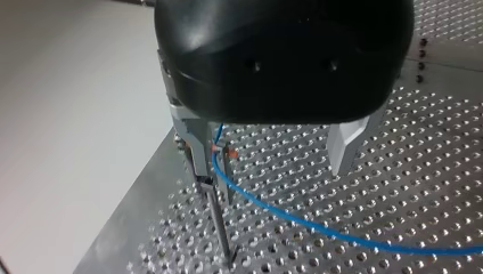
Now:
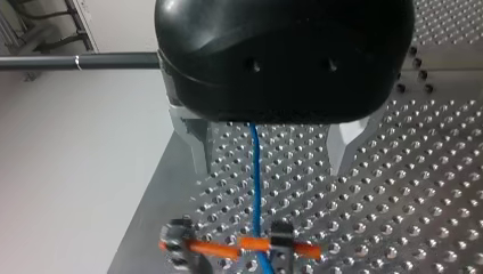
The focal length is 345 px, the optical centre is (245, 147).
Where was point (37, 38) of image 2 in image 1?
out of view
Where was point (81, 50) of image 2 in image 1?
out of view
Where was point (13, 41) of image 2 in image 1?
out of view
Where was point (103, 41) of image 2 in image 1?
out of view
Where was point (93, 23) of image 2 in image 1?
out of view
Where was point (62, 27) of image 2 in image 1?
out of view
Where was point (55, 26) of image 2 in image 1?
out of view
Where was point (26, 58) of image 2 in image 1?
out of view
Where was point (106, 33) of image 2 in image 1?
out of view
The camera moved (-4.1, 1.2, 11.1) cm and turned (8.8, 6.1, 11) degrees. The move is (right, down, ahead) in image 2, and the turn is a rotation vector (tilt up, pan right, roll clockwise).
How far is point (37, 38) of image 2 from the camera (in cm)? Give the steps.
Same point in image 1: out of view, so can't triangulate
Estimated depth: about 198.0 cm
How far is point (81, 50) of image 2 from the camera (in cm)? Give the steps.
Same point in image 1: out of view, so can't triangulate
Estimated depth: about 215.0 cm
